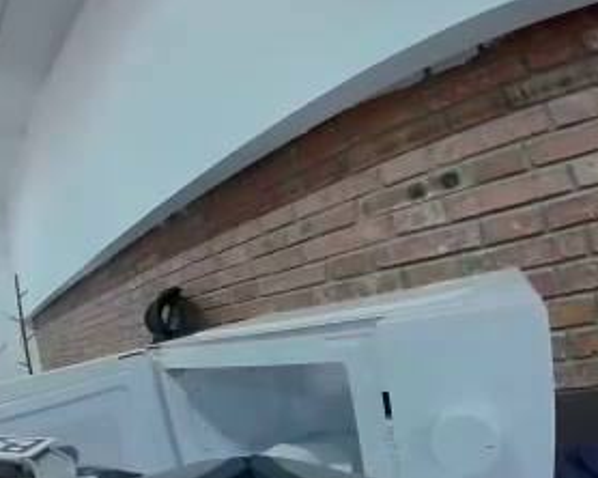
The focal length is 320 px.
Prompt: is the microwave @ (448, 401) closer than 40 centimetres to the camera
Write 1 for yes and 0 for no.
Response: 1

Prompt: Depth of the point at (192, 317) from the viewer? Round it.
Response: about 111 centimetres

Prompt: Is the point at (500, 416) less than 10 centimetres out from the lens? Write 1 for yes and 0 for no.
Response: 0

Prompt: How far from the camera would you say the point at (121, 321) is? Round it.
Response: about 150 centimetres

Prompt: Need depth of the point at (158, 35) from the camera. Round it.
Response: about 112 centimetres

